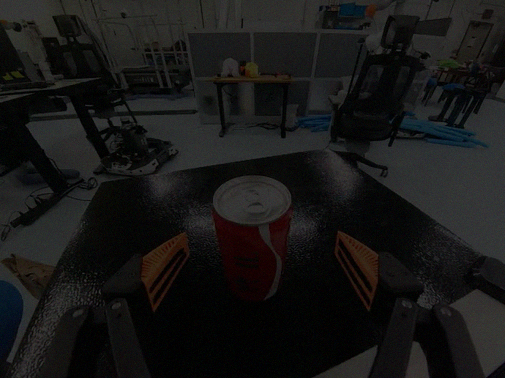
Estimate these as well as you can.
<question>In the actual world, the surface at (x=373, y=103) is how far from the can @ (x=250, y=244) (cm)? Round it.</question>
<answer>178 centimeters</answer>
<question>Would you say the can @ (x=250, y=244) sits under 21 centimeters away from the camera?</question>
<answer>Yes</answer>
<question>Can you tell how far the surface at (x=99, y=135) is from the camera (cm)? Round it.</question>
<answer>178 centimeters</answer>
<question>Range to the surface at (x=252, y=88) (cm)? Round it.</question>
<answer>268 centimeters</answer>
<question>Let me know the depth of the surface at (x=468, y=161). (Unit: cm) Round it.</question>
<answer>212 centimeters</answer>
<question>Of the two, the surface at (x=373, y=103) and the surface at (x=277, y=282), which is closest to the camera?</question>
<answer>The surface at (x=277, y=282)</answer>
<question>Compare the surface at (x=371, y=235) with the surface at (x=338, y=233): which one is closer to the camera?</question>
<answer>The surface at (x=338, y=233)</answer>
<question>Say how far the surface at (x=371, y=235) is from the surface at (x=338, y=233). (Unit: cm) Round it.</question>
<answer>9 centimeters</answer>
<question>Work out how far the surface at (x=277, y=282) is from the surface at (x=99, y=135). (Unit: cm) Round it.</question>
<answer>233 centimeters</answer>
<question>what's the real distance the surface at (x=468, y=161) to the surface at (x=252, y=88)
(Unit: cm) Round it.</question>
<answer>282 centimeters</answer>
